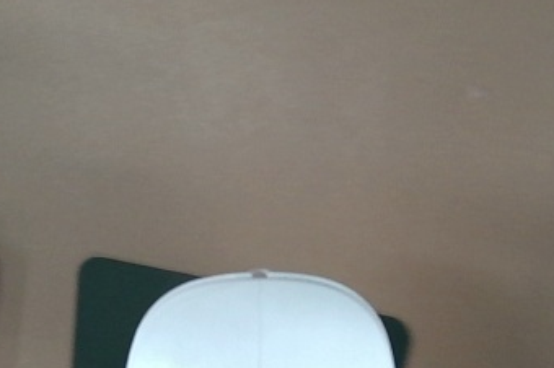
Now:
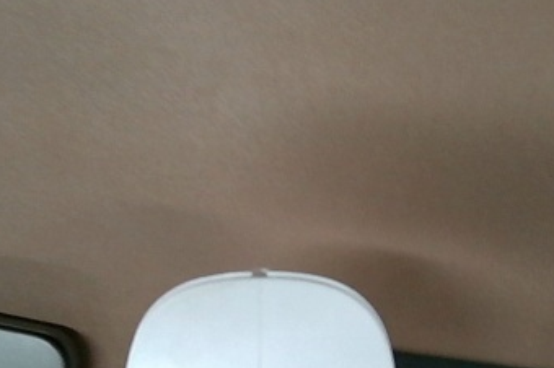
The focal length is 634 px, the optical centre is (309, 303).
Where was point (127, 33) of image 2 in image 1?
[16, 51]
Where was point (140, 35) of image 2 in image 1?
[24, 53]
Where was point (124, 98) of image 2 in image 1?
[13, 92]
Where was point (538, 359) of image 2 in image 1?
hidden
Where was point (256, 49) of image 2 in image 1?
[93, 67]
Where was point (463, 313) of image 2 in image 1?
[220, 247]
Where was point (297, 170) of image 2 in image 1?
[117, 145]
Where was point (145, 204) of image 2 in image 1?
[23, 162]
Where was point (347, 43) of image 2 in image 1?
[148, 66]
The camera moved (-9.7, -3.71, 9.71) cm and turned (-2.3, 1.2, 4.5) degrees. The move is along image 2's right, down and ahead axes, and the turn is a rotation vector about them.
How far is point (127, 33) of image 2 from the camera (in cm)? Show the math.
In image 1: (16, 51)
Lens distortion: small
With the camera's turn undone = (16, 51) rotated by (2.3, -1.2, -4.5) degrees = (-26, 43)
Shift in x = -26 - 127 = -153 px
Pixels from centre = -26 - 309 = -335 px
Depth = (focal length * move right - pixels from centre * move ahead) / shift = (634 * (-9.7) - (-335) * 9.71) / (-153) = (-6149.8 - (-3252.85)) / (-153) = -2896.95 / (-153) = 18.9 cm
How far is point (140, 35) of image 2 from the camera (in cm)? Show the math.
In image 1: (24, 53)
Lens distortion: small
With the camera's turn undone = (24, 53) rotated by (2.3, -1.2, -4.5) degrees = (-17, 45)
Shift in x = -17 - 140 = -157 px
Pixels from centre = -17 - 309 = -326 px
Depth = (focal length * move right - pixels from centre * move ahead) / shift = (634 * (-9.7) - (-326) * 9.71) / (-157) = (-6149.8 - (-3165.46)) / (-157) = -2984.34 / (-157) = 19.0 cm
